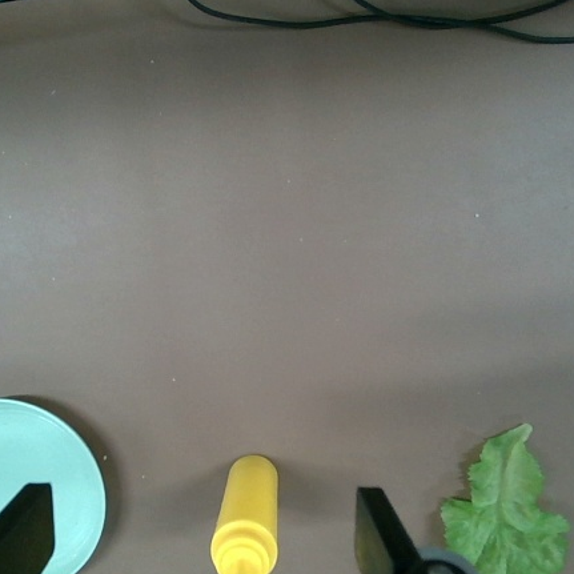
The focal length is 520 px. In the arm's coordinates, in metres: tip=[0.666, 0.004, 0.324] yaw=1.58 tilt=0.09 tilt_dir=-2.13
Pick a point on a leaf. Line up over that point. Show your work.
Leaf: pixel (516, 542)
Spot straight below the gripper: (255, 351)
Error right in the picture ~ 0.242 m
Error up in the picture ~ -0.182 m
Picture right, in the arm's axes = (cos(yaw), sin(yaw)) = (cos(1.58), sin(1.58)) = (-0.009, 1.000)
Picture up, in the arm's axes = (-sin(yaw), cos(yaw)) = (-1.000, -0.009)
Move = error right * picture right + error up * picture up = 0.242 * (-0.009, 1.000) + (-0.182) * (-1.000, -0.009) = (0.180, 0.244) m
Target = tip + move = (0.666, 0.004) + (0.180, 0.244) = (0.846, 0.248) m
Length of the move = sqrt(0.180**2 + 0.244**2) = 0.303 m
Lined up to begin with (within 0.02 m)? 0.303 >= 0.02, so no
